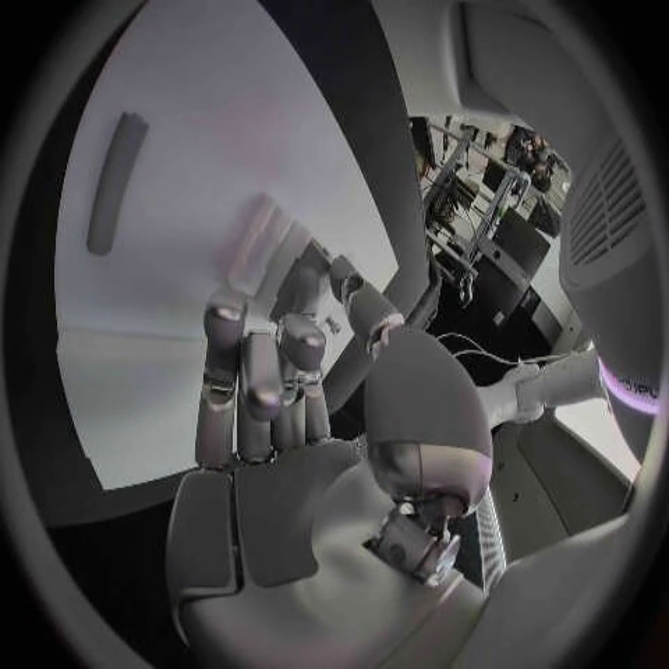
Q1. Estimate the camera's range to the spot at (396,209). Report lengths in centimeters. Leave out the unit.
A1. 21.1

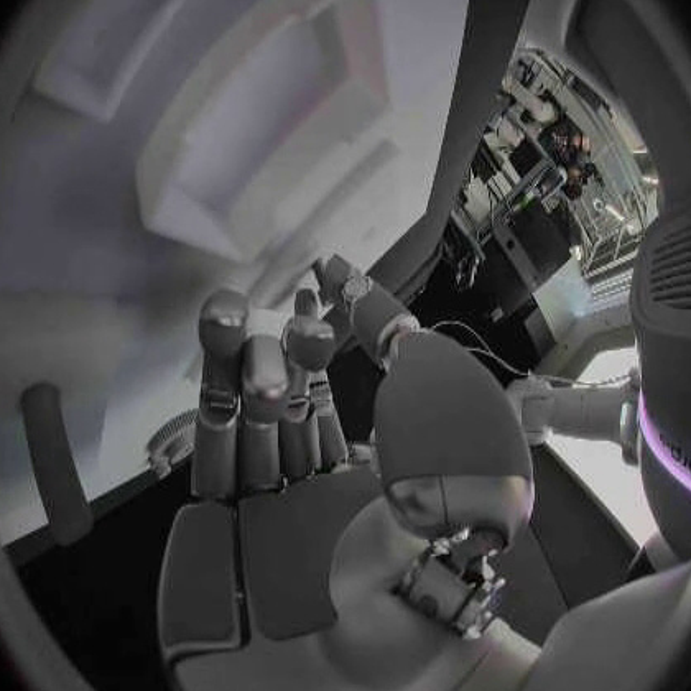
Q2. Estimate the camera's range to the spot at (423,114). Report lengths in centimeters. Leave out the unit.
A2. 9.1

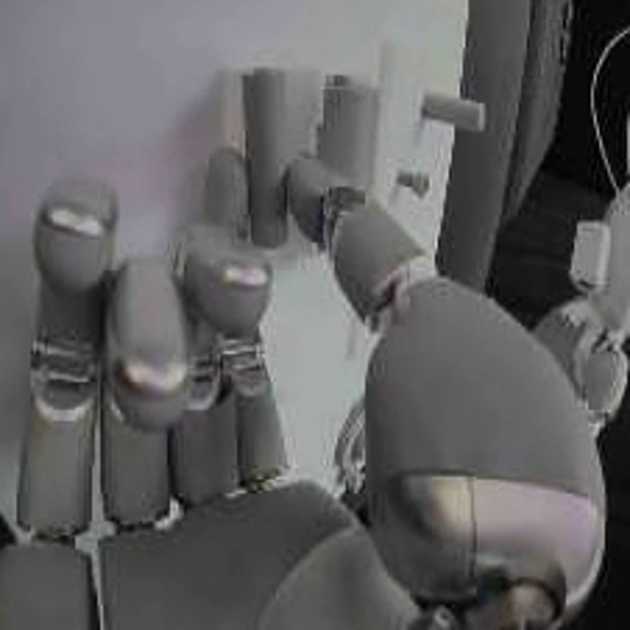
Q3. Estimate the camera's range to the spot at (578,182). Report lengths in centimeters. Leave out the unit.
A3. 288.8

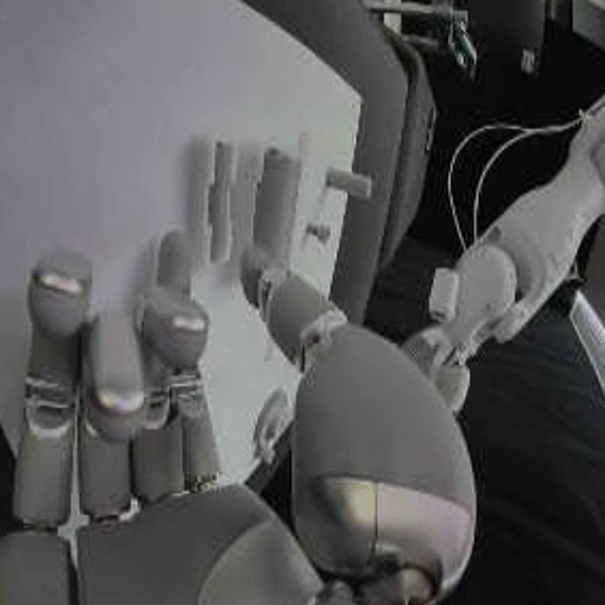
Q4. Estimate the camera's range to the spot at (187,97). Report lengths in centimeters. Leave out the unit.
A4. 11.2

